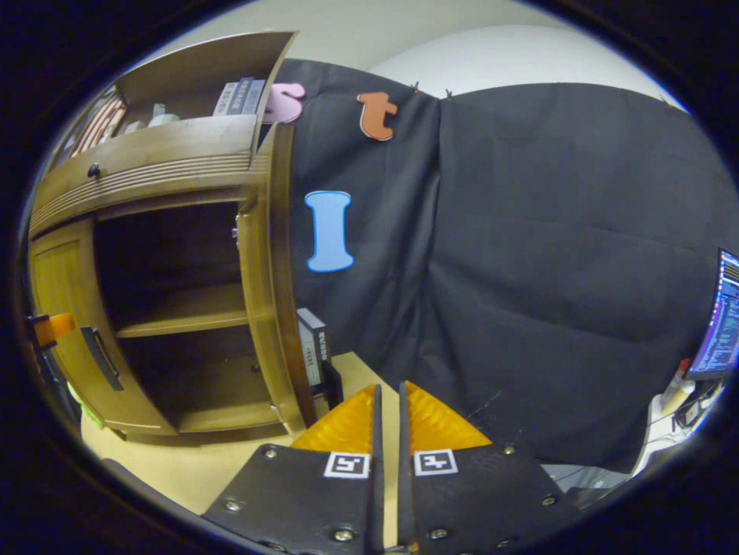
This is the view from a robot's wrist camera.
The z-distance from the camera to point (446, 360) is 1.04 m.
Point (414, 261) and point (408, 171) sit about 0.43 m from each other.
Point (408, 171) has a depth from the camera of 0.92 m.
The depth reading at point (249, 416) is 0.41 m.
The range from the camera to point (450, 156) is 0.89 m.
